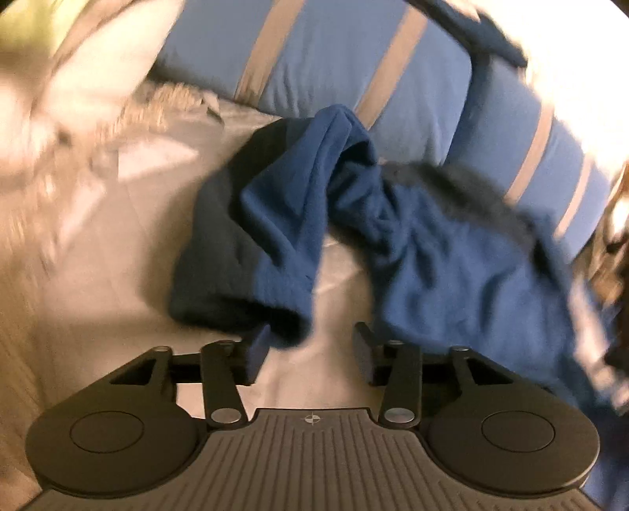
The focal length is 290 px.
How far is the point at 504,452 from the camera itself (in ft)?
0.14

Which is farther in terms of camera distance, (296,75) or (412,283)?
(296,75)

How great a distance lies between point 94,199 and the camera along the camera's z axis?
0.23 meters

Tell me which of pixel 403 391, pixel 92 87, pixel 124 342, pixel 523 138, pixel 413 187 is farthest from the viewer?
pixel 523 138

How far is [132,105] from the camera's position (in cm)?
32.2

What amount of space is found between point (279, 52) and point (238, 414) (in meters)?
0.49

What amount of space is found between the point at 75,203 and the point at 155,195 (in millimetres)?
89

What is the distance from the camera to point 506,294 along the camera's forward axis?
1.143 feet

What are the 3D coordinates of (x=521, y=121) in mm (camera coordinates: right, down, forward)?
(447, -303, 458)

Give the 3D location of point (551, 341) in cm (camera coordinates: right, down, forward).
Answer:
(36.6, 12.2, 32.8)

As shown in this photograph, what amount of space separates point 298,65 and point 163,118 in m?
0.23

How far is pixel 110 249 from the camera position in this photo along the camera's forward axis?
21.1cm

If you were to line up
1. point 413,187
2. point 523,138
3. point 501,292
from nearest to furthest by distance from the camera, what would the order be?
point 501,292, point 413,187, point 523,138

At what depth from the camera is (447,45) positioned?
15.88 inches

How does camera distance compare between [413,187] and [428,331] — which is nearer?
[428,331]

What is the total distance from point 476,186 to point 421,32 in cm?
31.1

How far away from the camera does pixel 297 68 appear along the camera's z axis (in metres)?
0.40

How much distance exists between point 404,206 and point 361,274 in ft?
0.43

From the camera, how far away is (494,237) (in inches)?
15.63

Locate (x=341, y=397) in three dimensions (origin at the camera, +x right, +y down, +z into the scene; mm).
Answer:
(21, 102, 203)

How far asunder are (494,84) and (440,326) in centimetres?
52.9

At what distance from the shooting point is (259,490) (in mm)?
40
